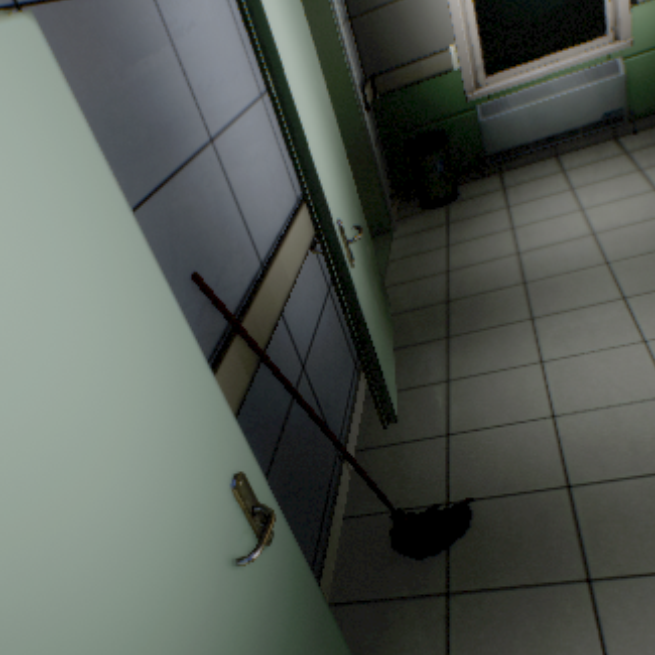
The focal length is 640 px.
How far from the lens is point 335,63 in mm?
5508

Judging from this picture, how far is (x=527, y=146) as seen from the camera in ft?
20.6

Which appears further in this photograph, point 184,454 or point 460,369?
point 460,369

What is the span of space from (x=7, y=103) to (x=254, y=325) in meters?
1.29

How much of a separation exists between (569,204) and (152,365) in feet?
15.2

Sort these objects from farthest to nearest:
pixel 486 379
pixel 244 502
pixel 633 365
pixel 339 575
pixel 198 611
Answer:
pixel 486 379
pixel 633 365
pixel 339 575
pixel 244 502
pixel 198 611

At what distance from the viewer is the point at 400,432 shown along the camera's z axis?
333 cm

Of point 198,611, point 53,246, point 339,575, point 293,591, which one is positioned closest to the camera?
point 53,246

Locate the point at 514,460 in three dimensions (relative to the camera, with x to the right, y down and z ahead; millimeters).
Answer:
(841, 611, 2851)

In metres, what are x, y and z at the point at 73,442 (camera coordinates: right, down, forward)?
(-0.43, 0.20, 1.06)

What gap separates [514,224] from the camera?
5.29 metres

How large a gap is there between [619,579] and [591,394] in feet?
3.74

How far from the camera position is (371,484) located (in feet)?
8.02

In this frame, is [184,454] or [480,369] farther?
[480,369]

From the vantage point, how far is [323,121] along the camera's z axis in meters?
3.51

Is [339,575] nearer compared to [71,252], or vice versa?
[71,252]

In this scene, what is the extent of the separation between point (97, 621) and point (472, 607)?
1600 millimetres

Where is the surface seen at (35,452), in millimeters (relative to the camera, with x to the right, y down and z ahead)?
(-458, 199, 981)

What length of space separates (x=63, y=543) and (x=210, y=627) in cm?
46

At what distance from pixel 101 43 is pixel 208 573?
1.45m

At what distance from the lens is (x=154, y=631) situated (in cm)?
113

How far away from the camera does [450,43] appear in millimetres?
6154

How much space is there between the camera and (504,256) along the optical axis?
15.8 ft
